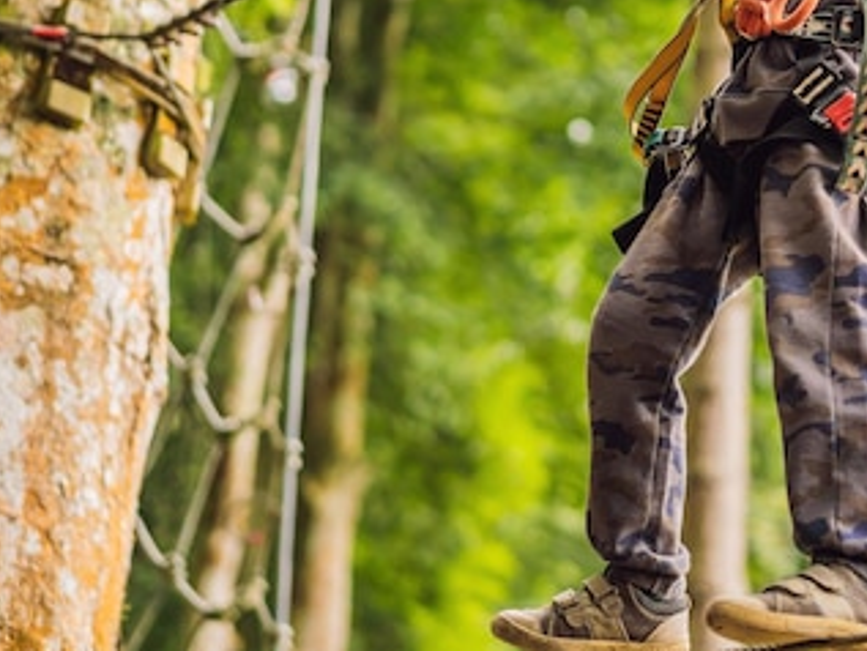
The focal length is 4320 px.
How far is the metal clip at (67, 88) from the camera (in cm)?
543.0
